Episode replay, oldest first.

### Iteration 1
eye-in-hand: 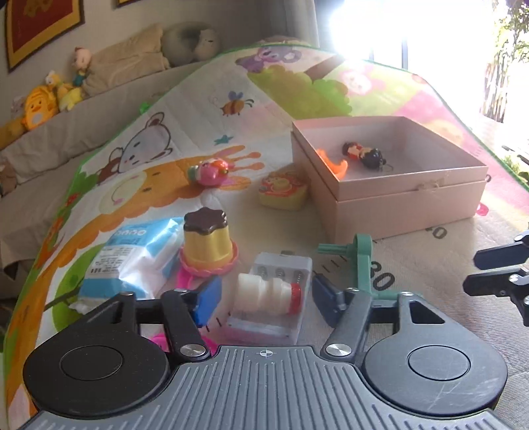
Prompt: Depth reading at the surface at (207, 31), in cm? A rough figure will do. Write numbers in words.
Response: Ninety-nine centimetres.

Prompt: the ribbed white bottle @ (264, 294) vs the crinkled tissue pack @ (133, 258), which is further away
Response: The crinkled tissue pack.

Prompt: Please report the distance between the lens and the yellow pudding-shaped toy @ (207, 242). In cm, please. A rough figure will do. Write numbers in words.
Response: Nineteen centimetres.


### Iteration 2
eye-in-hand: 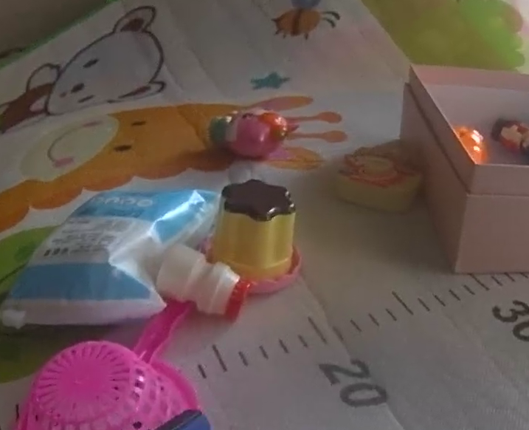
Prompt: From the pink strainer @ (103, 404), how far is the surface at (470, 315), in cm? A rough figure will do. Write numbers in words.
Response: Nineteen centimetres.

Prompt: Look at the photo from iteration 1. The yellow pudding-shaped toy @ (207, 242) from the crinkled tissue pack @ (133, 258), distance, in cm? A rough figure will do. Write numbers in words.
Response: Six centimetres.

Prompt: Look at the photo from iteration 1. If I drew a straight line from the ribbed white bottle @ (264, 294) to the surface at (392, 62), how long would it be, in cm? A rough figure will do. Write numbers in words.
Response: Three hundred twenty-two centimetres.

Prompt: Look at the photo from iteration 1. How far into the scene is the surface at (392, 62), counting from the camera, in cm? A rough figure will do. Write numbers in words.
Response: Two hundred twenty-four centimetres.

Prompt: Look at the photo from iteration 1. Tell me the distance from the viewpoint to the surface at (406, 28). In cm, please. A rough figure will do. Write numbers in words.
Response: One hundred seventy-three centimetres.

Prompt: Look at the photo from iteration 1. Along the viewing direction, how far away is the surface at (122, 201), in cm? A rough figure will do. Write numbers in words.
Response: Thirty-four centimetres.

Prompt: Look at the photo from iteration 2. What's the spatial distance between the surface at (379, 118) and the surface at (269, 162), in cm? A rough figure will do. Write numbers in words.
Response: Fourteen centimetres.

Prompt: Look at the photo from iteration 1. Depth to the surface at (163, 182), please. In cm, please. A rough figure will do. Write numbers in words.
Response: Thirty-eight centimetres.

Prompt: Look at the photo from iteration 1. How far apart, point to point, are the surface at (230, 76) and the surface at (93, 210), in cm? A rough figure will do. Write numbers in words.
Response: Forty-six centimetres.

